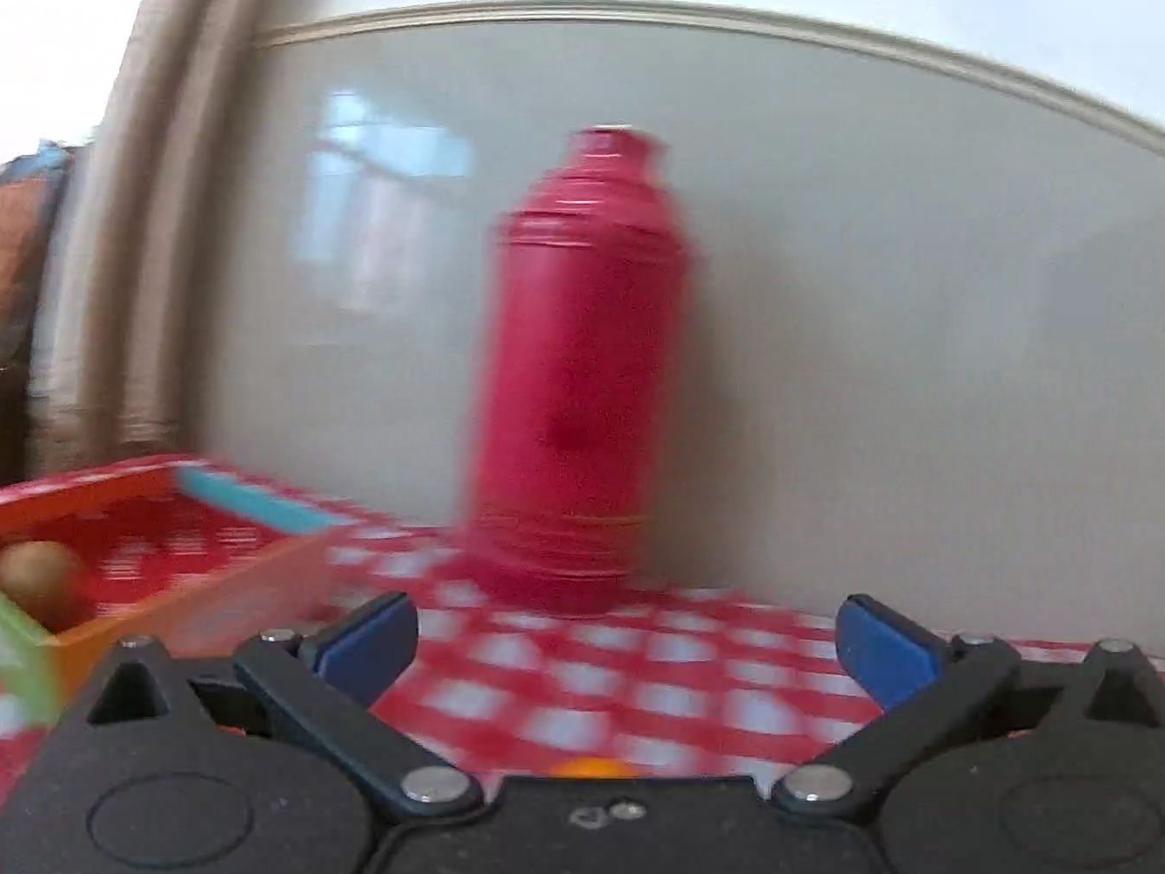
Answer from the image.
The tall red thermos measures 130 millimeters across.
The tall red thermos at pixel (579, 378) and the tray at pixel (211, 602) are 264 millimeters apart.
The z-distance from the camera to the tall red thermos is 422 millimeters.
The camera depth at the tray is 269 millimeters.
